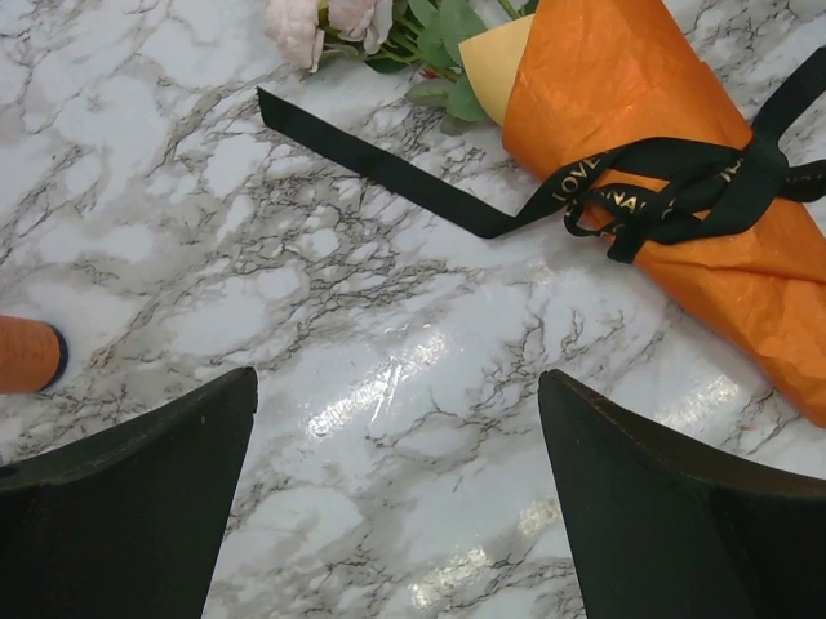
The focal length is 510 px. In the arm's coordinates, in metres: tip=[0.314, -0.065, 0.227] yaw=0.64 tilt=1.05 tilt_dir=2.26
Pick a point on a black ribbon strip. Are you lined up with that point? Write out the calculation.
Black ribbon strip: at (732, 183)
Going straight down, the gripper lands at: (437, 393)
Offset right in the image ≈ 0.175 m
Offset up in the image ≈ 0.115 m
Image right, in the arm's axes = (cos(yaw), sin(yaw)) = (cos(0.64), sin(0.64)) = (0.802, 0.597)
Image up, in the arm's axes = (-sin(yaw), cos(yaw)) = (-0.597, 0.802)
Move = offset right * image right + offset up * image up = 0.175 * (0.802, 0.597) + 0.115 * (-0.597, 0.802) = (0.072, 0.197) m
New position = tip + move = (0.314, -0.065) + (0.072, 0.197) = (0.386, 0.132) m
Distance to move = sqrt(0.072^2 + 0.197^2) = 0.210 m
Lined up (within 0.02 m)? 0.210 >= 0.02, so no
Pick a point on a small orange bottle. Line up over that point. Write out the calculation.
Small orange bottle: at (32, 347)
Going straight down, the gripper lands at: (437, 393)
Offset right in the image ≈ -0.280 m
Offset up in the image ≈ 0.033 m
Image right, in the arm's axes = (cos(yaw), sin(yaw)) = (cos(0.64), sin(0.64)) = (0.802, 0.597)
Image up, in the arm's axes = (-sin(yaw), cos(yaw)) = (-0.597, 0.802)
Move = offset right * image right + offset up * image up = -0.280 * (0.802, 0.597) + 0.033 * (-0.597, 0.802) = (-0.244, -0.141) m
New position = tip + move = (0.314, -0.065) + (-0.244, -0.141) = (0.070, -0.206) m
Distance to move = sqrt((-0.244)^2 + (-0.141)^2) = 0.282 m
Already lined up (within 0.02 m)? 0.282 >= 0.02, so no
